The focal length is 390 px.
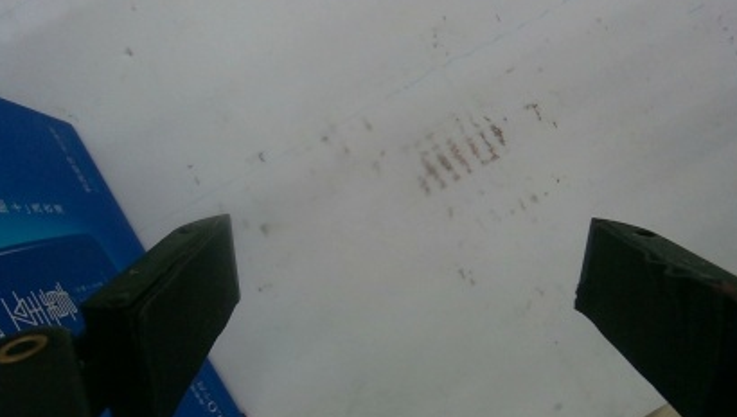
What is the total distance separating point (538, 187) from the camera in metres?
0.287

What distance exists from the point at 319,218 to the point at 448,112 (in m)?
0.121

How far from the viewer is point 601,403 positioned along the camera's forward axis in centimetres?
28.8

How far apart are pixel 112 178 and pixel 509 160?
28.3 cm

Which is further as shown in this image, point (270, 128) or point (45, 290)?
point (270, 128)

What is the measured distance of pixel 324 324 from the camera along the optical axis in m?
0.277

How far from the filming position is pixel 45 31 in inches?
10.59

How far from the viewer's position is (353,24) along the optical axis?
28.0 centimetres

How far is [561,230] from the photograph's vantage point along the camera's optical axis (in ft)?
0.942

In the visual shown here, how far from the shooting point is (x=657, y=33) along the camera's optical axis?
0.293 m

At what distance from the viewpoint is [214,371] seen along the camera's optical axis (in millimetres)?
270

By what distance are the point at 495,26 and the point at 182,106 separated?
0.234 metres

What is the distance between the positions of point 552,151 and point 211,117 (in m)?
0.248

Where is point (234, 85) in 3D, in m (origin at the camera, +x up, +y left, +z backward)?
(0.087, 0.095, -0.275)

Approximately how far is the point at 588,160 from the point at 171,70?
1.015 feet

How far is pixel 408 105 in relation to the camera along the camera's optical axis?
11.10 inches

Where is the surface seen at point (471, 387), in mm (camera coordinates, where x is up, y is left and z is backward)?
(-130, -75, -282)

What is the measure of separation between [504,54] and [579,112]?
0.232 ft

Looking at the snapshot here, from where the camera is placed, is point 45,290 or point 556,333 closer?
point 45,290

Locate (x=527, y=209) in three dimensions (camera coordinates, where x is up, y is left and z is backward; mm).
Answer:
(-1, -117, -286)
